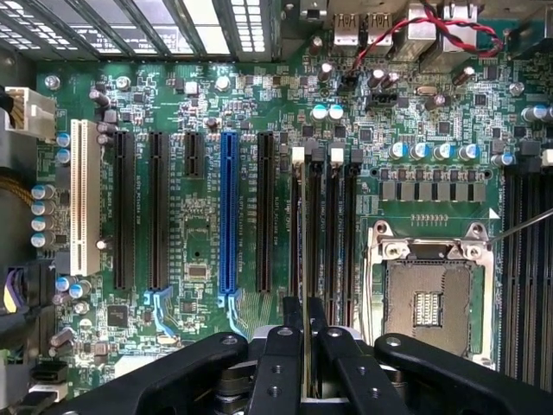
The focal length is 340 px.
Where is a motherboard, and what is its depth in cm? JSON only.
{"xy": [225, 189], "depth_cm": 19.0}
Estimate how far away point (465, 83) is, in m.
0.20
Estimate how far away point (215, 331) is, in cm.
20.1
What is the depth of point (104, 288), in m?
0.20
